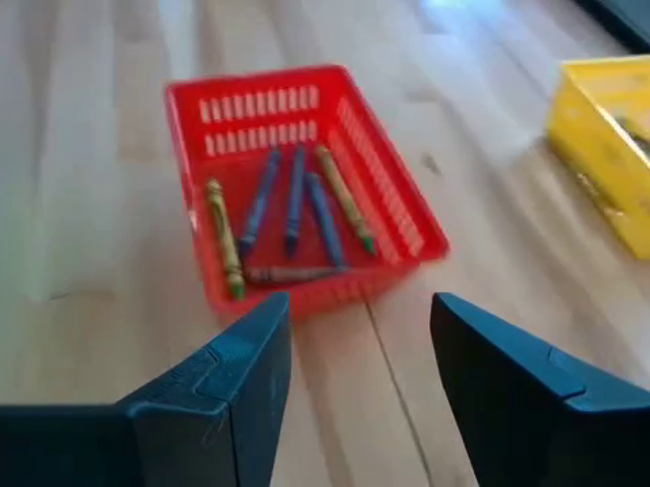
(1) Let me know the depth of the yellow basket at pixel (597, 122). Use cm. Digits only.
Solution: 28.7
(2) By what amount is the point at (270, 56) deeper than the red basket at pixel (260, 83)? Use cm. Digits only.
Solution: 10.5
(3) Can you tell how far the point at (436, 134) is from the camera? Use cm. Digits only.
Solution: 33.9
(4) Estimate the distance from the camera to the point at (465, 112). Use cm. Digits only.
Solution: 35.8
(5) How far away does the point at (401, 142) sit from the point where this was shot? Use cm. Digits only.
Solution: 33.0
(6) Camera distance of the point at (394, 430)? Use cm. Digits only.
Solution: 21.3
(7) Is the point at (420, 73) set back farther from the camera than the point at (612, 363)?
Solution: yes
